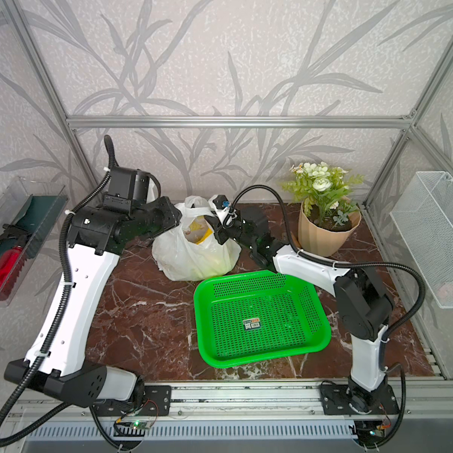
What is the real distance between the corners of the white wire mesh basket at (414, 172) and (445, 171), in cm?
9.8
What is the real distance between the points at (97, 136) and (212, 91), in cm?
45.4
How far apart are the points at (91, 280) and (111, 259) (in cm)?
4.3
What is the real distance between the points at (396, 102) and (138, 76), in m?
0.85
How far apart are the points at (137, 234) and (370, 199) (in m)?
1.08
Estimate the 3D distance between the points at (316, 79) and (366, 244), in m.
0.64
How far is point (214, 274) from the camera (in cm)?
94.3
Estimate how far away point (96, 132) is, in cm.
100.4
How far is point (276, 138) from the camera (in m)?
1.04
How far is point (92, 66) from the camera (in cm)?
83.6
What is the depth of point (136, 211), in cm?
52.0
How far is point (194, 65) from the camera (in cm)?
84.4
